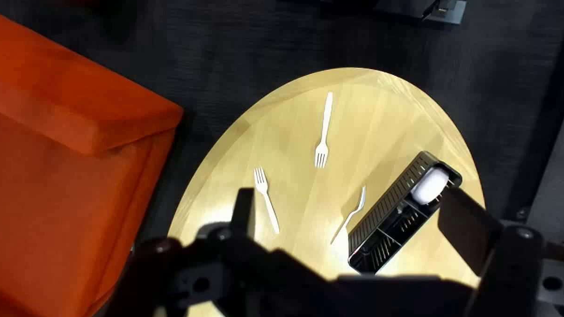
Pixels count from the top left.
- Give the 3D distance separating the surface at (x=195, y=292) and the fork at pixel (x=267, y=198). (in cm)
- 65.6 cm
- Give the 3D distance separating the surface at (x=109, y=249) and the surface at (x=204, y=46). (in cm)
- 73.2 cm
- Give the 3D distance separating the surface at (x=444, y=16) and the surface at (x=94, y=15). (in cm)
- 118.3 cm
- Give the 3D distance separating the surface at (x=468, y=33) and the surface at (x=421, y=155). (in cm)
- 68.2 cm
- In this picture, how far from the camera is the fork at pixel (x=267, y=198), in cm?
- 76.8 cm
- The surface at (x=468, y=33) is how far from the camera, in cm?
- 112.9 cm
